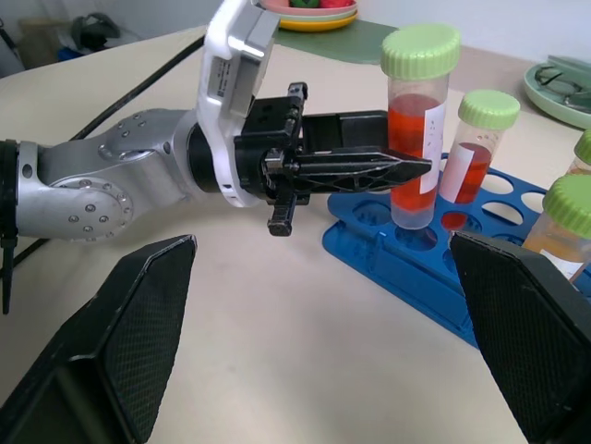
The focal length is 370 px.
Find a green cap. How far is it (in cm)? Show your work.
Position in the image: (417, 51)
Edges: (382, 52), (459, 52)
Apparent span = 459 − 382 = 77 px
Real span ≈ 3.2 cm
Depth = focal length × real span ÷ apparent span = 370 × 3.2 ÷ 77 = 15.4 cm
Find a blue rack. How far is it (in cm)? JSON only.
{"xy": [411, 264], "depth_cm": 23.6}
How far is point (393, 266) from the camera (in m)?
0.246
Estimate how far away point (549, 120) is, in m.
0.443
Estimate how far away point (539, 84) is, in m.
0.495
